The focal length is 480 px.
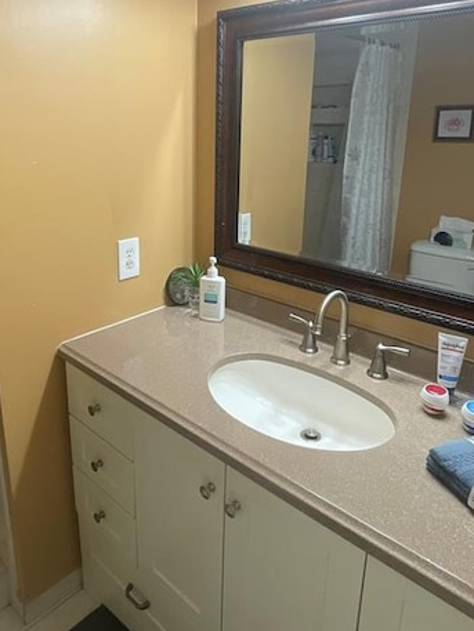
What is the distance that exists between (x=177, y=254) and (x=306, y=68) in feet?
2.32

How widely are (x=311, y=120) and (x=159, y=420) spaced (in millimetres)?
873

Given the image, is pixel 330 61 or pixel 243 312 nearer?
pixel 330 61

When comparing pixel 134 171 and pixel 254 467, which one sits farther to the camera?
pixel 134 171

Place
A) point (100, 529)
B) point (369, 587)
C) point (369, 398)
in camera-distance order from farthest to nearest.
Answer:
point (100, 529), point (369, 398), point (369, 587)

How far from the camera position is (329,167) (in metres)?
1.29

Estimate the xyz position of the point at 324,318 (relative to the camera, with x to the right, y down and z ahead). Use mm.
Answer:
(238, -2, 1390)

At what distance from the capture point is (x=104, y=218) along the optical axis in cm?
136

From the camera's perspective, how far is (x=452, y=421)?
43.0 inches

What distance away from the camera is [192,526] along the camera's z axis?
1.15 meters

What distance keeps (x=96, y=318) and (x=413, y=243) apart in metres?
0.90

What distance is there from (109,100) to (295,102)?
52cm

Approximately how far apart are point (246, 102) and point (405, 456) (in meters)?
1.05

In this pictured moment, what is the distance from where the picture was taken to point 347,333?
51.7 inches

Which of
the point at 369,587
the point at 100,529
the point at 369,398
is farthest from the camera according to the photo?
the point at 100,529

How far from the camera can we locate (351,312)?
1353 mm

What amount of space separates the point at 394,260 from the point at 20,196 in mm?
951

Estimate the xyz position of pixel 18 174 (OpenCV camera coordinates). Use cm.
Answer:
(-54, -35, 112)

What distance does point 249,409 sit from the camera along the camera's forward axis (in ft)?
4.13

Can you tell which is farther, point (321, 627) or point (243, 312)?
point (243, 312)

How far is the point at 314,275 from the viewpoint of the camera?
4.59ft

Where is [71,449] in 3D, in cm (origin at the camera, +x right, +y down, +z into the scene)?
(-51, 40, 149)

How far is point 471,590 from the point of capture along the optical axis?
737mm
